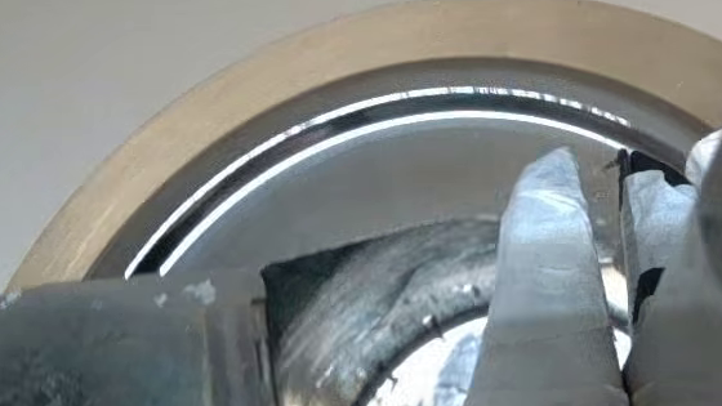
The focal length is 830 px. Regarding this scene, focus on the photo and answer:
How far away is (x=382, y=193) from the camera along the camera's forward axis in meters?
0.259

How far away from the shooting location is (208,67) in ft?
0.972

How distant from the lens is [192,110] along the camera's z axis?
0.934ft

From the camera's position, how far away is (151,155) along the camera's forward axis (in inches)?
11.14

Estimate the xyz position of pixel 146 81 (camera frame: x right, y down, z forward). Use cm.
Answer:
(-7.0, -4.1, 30.2)

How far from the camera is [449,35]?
26.7cm

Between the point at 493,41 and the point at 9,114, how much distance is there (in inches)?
6.60

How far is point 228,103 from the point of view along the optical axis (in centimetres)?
28.1

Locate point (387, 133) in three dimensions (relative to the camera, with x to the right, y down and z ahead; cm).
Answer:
(0.9, -2.2, 26.3)

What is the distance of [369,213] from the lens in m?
0.259

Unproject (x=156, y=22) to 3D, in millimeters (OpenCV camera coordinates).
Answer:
(-68, -62, 309)

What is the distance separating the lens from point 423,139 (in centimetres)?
26.0

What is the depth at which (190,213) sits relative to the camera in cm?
27.0

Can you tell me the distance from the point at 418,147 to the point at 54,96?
131 millimetres
